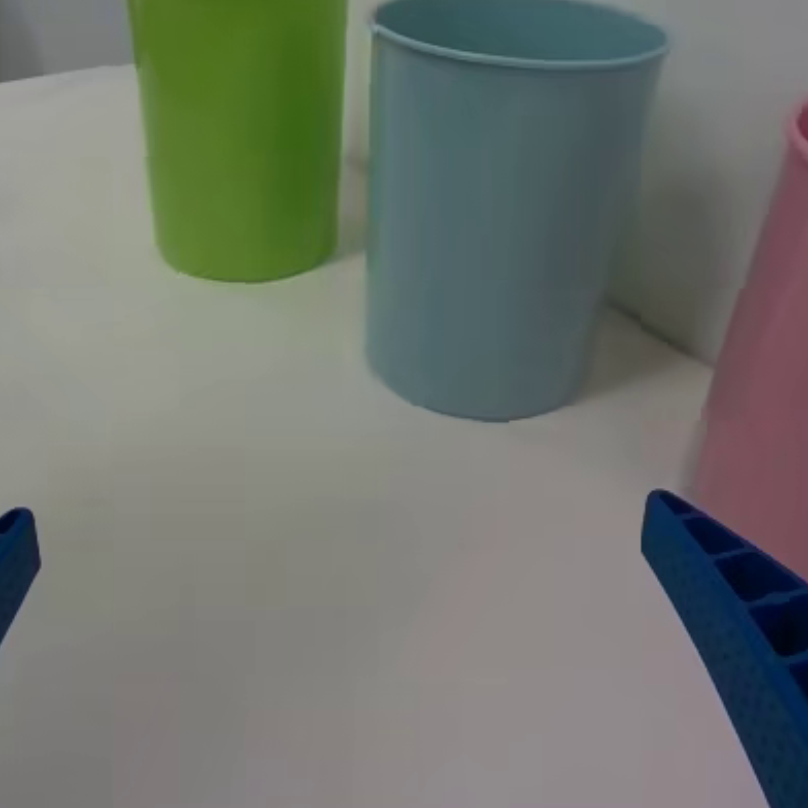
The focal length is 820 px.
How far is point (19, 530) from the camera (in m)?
0.140
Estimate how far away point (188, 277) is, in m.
0.630
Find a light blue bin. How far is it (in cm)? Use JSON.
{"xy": [501, 194], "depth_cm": 41.4}
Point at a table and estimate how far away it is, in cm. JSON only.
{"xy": [264, 598], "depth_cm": 38.1}
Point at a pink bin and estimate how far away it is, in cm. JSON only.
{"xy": [780, 351], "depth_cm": 32.1}
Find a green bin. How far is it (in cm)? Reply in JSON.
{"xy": [242, 108], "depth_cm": 55.1}
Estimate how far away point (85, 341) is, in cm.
55.2
